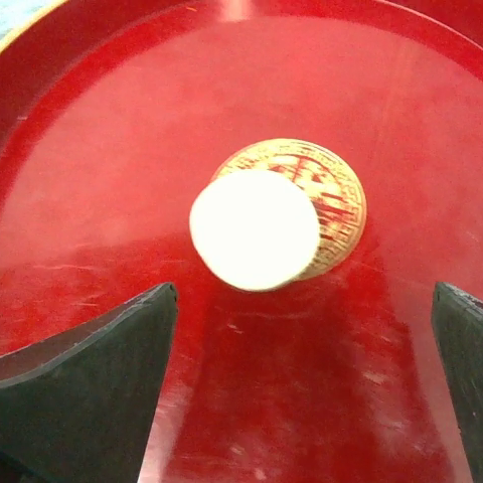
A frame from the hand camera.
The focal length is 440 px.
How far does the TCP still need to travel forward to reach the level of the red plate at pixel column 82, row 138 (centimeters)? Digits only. 9
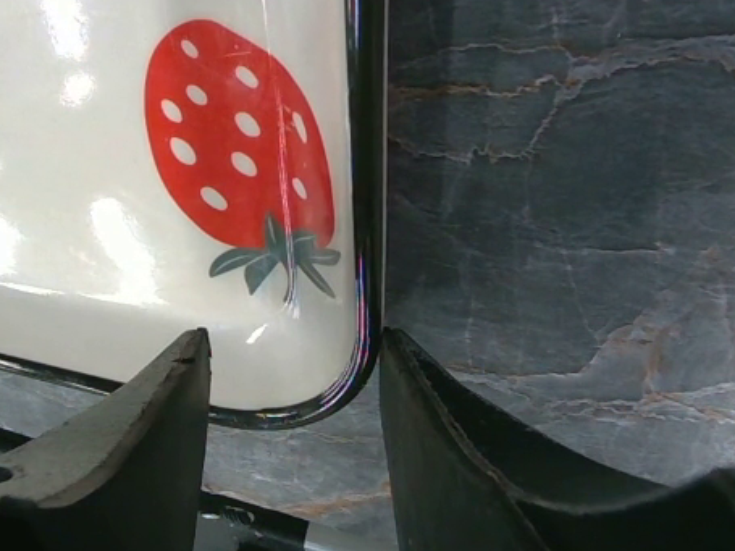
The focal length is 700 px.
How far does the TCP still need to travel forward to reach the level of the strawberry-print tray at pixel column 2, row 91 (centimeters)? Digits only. 4
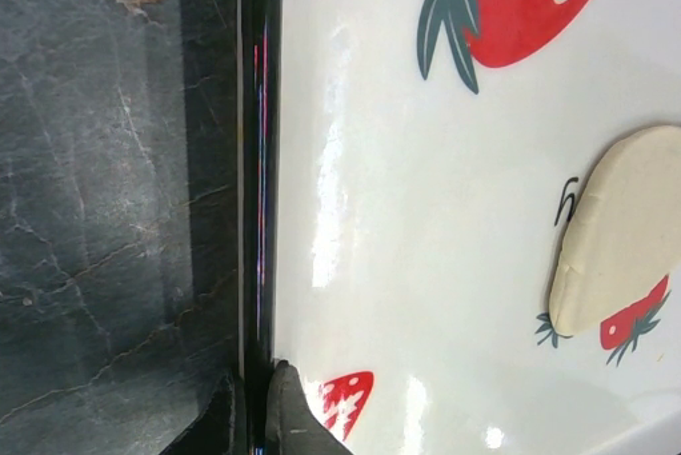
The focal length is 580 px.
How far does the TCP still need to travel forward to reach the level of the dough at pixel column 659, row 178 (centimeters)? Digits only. 9
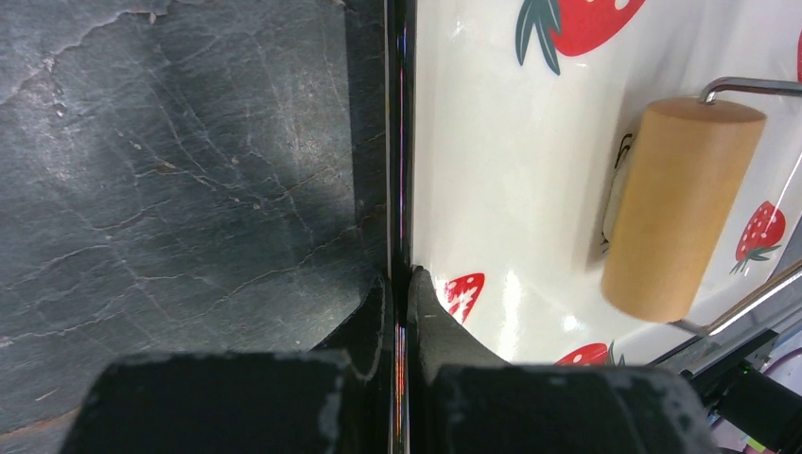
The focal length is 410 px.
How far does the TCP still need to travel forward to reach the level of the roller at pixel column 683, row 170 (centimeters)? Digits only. 4
